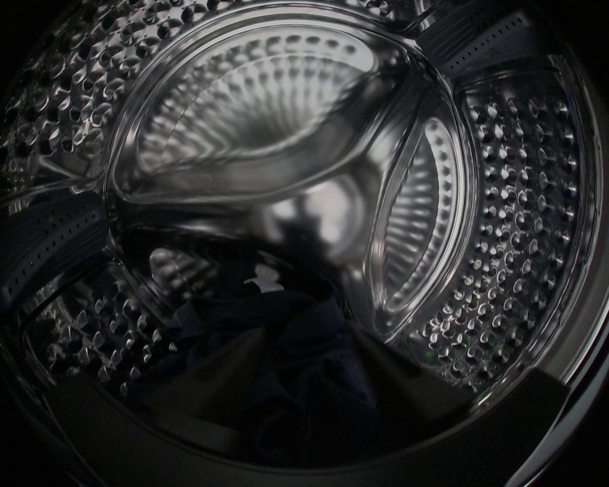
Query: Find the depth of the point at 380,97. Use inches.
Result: 4.7
